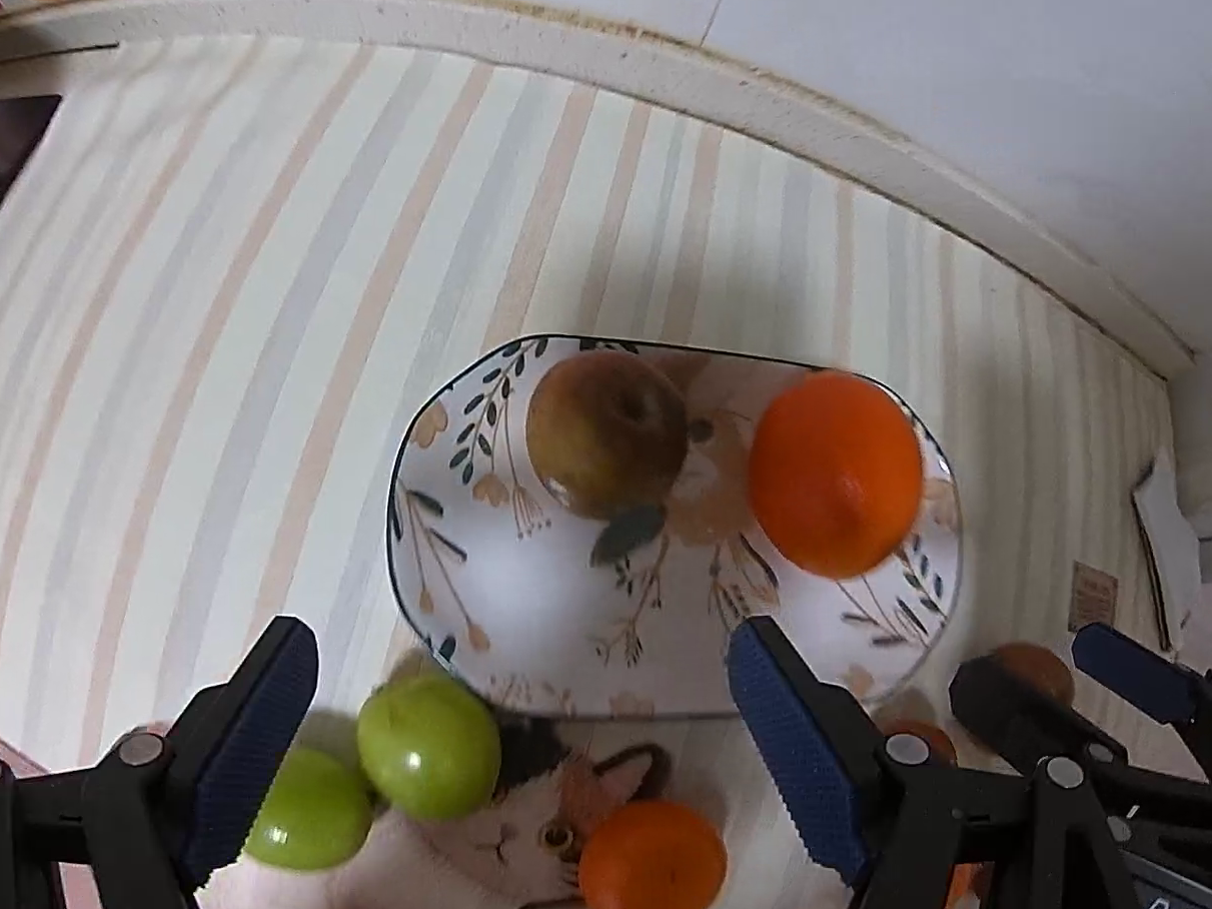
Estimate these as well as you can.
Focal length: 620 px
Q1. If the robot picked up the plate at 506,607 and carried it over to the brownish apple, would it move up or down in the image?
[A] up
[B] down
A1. [A] up

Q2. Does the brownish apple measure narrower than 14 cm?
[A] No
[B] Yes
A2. [B] Yes

